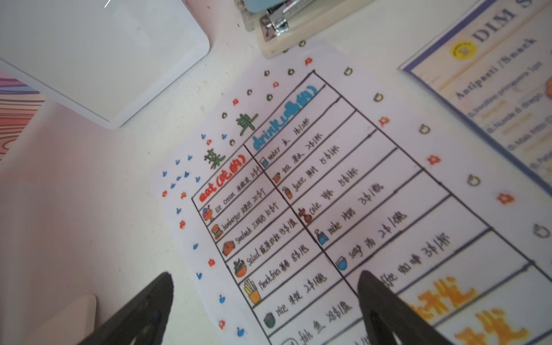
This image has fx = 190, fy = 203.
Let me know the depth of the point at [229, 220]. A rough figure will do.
0.17 m
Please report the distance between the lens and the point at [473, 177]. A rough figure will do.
0.11 m
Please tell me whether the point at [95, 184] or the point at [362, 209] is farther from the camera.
the point at [95, 184]
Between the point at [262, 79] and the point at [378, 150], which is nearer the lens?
the point at [378, 150]
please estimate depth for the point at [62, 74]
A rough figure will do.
0.19 m
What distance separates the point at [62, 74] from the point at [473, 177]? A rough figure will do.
0.35 m
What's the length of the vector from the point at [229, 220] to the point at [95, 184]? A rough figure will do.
0.21 m
